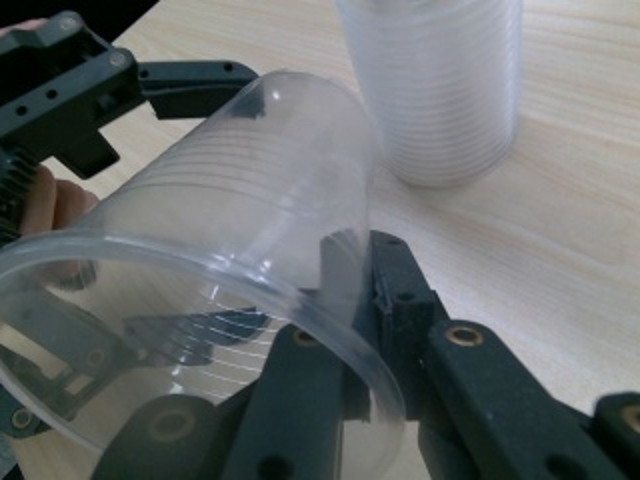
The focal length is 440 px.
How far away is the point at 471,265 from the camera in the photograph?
0.192m

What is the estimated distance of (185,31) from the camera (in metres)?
0.407

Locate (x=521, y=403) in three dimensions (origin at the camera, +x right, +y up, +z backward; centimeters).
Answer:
(2.6, -2.1, -5.5)

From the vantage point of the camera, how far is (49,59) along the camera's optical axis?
149mm

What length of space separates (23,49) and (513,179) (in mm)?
204

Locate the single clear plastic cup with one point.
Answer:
[199, 271]

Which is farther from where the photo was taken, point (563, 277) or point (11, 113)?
point (563, 277)

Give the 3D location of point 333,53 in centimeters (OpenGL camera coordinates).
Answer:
(0.9, 13.3, -30.8)

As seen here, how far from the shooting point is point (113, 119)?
15.3cm

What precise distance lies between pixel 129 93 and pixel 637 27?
0.255 meters

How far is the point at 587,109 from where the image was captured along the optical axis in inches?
8.39

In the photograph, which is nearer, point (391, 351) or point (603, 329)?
point (391, 351)

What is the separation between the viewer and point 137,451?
0.157 ft

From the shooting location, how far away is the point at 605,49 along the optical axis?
0.228m

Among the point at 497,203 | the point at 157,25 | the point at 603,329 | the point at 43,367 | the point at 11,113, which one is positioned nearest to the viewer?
the point at 43,367

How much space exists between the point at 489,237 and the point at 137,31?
420mm

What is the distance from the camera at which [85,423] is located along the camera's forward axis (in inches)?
3.82

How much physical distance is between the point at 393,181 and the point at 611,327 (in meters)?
0.118
